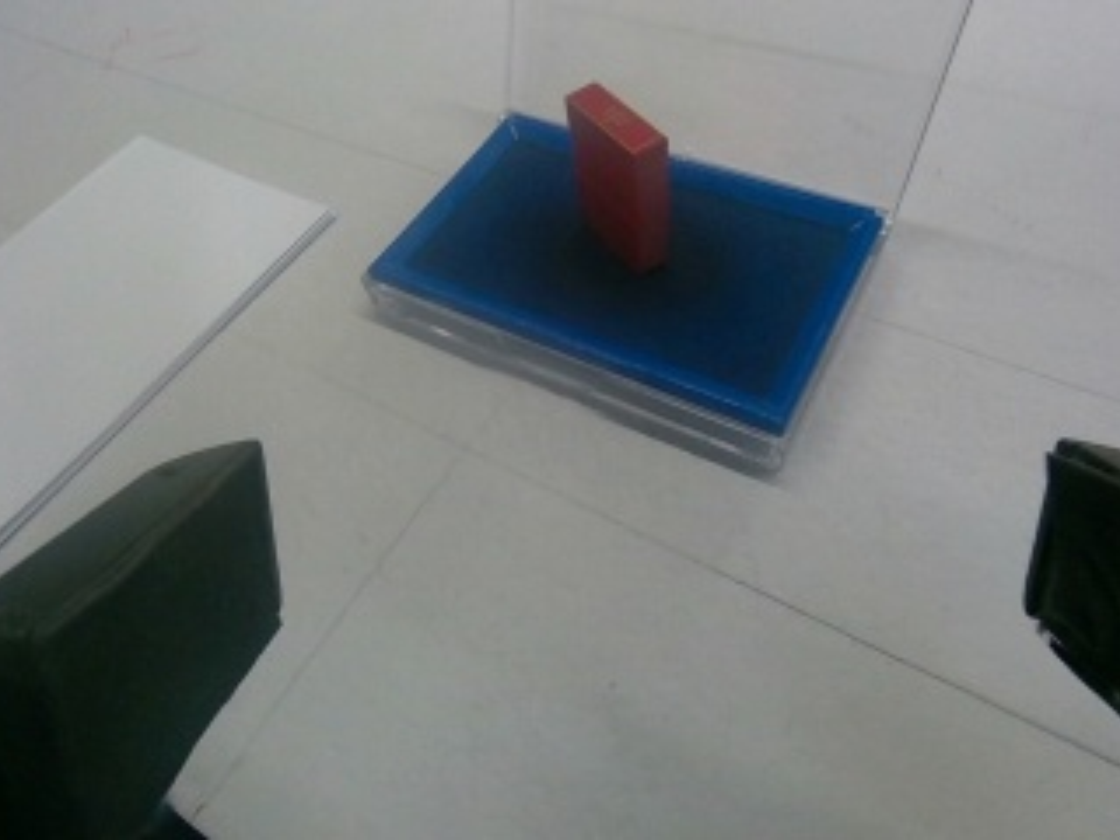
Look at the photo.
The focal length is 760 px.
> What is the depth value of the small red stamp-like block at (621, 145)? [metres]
0.186 m.
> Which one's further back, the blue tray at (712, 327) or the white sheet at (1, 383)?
The white sheet.
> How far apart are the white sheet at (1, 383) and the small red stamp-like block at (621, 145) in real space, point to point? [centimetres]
20.9 cm.
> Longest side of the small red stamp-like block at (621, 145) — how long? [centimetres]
4.6 cm.
